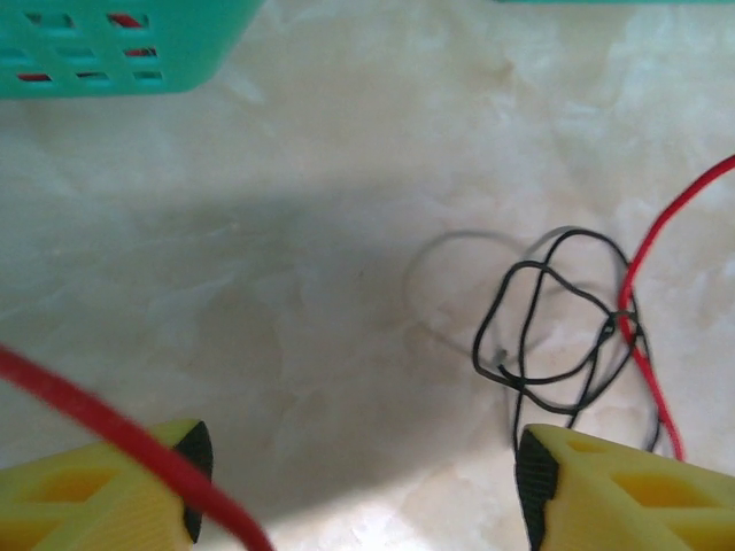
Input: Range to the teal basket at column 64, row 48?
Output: 7.8 centimeters
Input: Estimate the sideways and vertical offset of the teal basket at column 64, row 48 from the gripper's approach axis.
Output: left 5.2 centimeters; up 7.4 centimeters
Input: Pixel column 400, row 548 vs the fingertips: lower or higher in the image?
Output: lower
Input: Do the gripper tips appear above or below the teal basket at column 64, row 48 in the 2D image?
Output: below
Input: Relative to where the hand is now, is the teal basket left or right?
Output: left
